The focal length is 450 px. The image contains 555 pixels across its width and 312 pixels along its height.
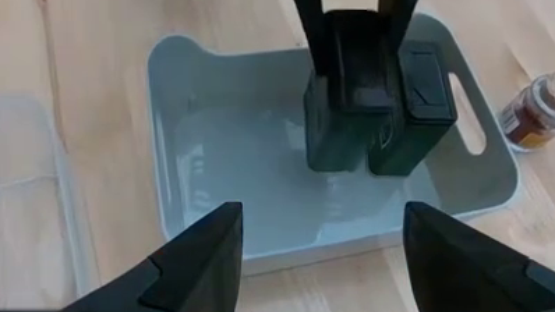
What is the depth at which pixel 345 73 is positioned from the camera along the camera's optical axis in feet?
0.72

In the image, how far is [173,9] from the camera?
37.6 centimetres

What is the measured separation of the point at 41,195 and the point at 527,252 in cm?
33.2

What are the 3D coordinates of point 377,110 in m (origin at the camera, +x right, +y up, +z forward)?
(0.049, 0.022, 0.221)

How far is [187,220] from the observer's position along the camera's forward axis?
11.76 inches

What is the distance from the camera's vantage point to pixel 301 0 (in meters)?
0.20

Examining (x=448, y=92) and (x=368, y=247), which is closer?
(x=448, y=92)

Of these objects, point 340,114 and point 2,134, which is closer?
point 340,114

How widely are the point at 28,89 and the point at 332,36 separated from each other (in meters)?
0.24

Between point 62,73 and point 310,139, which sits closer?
point 310,139

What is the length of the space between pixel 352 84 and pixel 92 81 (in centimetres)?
21.2

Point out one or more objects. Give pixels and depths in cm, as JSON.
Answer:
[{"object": "brown-topped jar", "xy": [543, 110], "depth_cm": 30.9}]

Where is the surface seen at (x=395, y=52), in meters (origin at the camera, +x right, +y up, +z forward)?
(0.061, 0.054, 0.230)

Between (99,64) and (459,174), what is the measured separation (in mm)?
274

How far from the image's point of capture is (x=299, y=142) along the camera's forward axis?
1.088ft

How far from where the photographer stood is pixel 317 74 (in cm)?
23.5

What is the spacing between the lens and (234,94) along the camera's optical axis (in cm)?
32.9

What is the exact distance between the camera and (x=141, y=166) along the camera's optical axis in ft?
1.02
